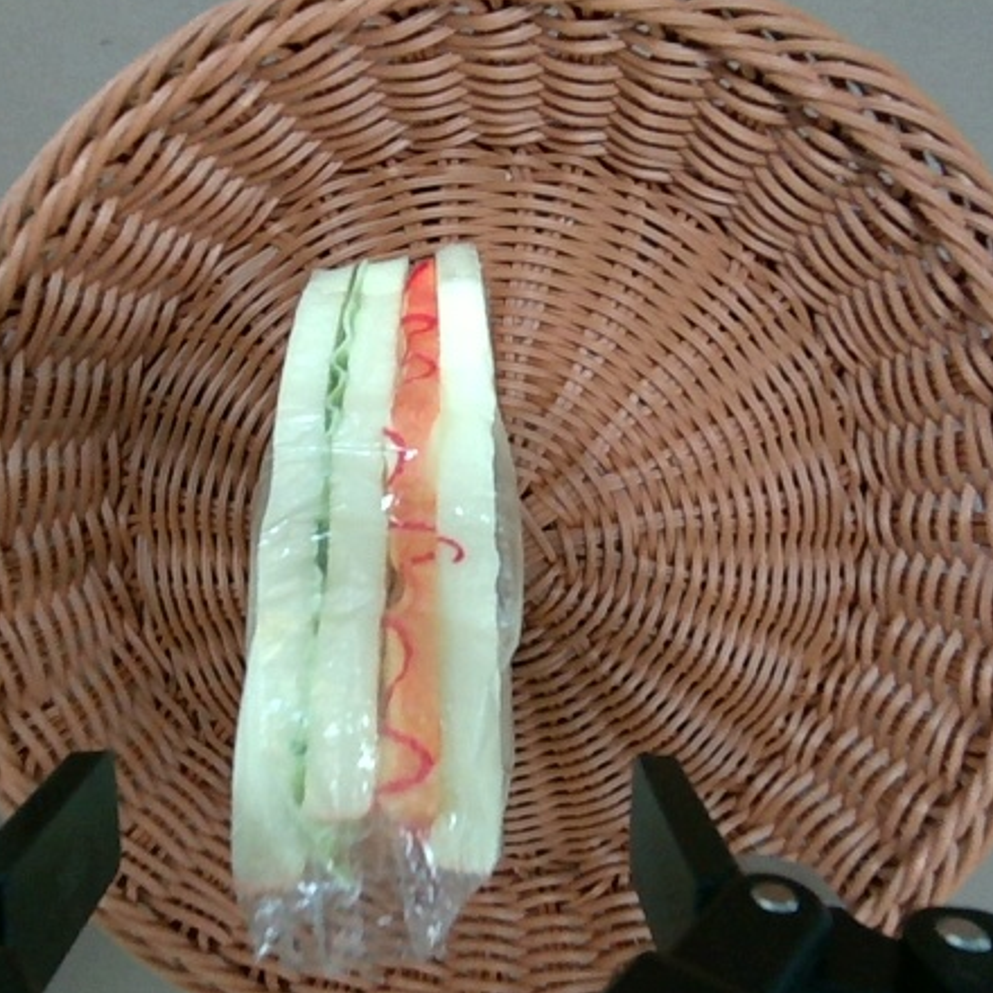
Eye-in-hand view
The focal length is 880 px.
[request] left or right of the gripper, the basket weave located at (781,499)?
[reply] Right for the basket weave located at (781,499).
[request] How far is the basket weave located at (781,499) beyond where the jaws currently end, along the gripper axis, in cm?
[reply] Around 9.3 centimetres forward.
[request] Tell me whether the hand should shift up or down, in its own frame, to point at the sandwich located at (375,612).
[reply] In gripper coordinates, the vertical direction toward the sandwich located at (375,612) is up.
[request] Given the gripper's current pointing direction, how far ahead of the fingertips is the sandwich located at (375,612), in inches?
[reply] It's 0.4 inches.
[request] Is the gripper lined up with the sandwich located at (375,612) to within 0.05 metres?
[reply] Yes
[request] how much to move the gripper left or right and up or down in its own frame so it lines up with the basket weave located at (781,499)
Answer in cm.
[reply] Move the gripper 10.9 centimetres right and 3.4 centimetres up.
